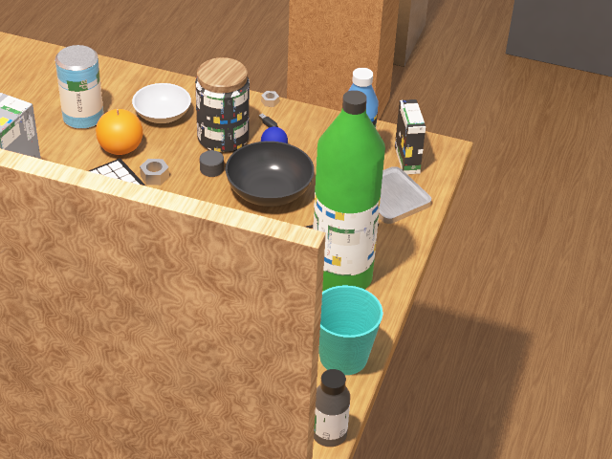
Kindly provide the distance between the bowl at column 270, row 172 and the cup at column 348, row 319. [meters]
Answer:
0.36 m.
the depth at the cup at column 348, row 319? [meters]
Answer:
1.62 m.
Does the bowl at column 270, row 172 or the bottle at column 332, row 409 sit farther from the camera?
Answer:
The bowl.
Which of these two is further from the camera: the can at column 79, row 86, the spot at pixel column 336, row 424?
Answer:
The can at column 79, row 86.
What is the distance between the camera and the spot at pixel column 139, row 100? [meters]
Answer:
1.99 m.
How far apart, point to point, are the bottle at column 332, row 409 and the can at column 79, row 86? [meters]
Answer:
0.73 m.
